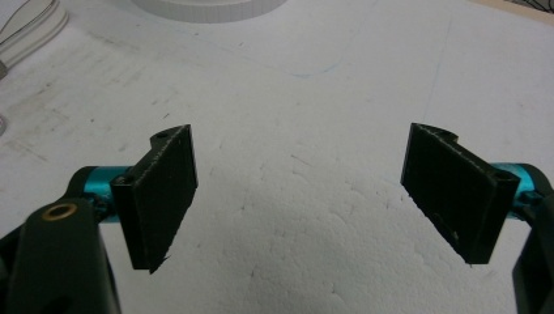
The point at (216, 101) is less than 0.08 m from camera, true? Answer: No.
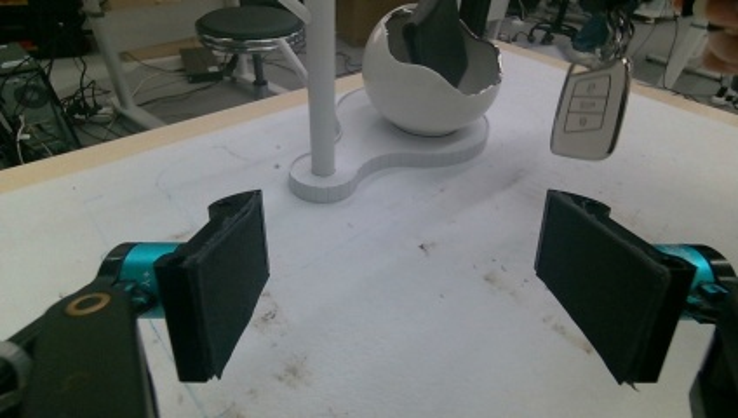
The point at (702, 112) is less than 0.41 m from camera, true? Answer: No.
